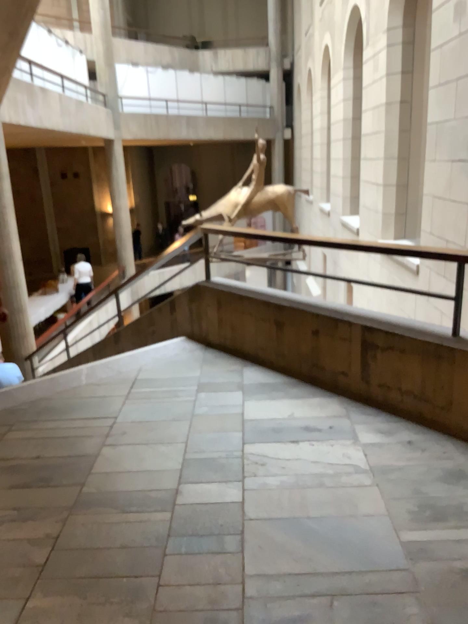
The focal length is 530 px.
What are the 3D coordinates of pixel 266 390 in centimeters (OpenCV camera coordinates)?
(21, 55, 341)

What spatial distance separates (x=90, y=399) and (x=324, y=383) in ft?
4.99

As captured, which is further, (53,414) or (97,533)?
(53,414)

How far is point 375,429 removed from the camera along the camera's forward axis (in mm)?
2816

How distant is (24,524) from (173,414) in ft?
3.56

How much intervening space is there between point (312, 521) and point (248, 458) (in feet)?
1.81

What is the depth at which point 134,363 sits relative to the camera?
406cm

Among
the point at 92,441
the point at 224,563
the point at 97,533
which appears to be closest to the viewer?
the point at 224,563

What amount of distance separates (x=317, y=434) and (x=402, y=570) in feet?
3.25

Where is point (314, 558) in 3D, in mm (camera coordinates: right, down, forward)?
(303, 940, 1952)

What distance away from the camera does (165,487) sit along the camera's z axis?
244cm

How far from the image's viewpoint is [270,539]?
2.07 m

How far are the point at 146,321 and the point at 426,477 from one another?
309 centimetres

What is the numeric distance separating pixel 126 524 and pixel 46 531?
33 centimetres

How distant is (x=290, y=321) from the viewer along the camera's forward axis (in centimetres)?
349

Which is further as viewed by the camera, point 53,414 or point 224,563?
point 53,414

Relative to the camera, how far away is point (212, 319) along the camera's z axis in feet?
13.7

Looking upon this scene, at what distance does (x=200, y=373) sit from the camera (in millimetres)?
3770

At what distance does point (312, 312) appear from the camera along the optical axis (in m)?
3.33

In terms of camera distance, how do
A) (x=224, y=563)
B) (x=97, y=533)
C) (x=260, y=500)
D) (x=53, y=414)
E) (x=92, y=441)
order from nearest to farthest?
(x=224, y=563), (x=97, y=533), (x=260, y=500), (x=92, y=441), (x=53, y=414)

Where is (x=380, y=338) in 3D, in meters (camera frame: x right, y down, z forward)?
(0.83, 0.19, 2.96)

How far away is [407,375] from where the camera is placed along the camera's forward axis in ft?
9.39

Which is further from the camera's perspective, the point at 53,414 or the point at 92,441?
the point at 53,414
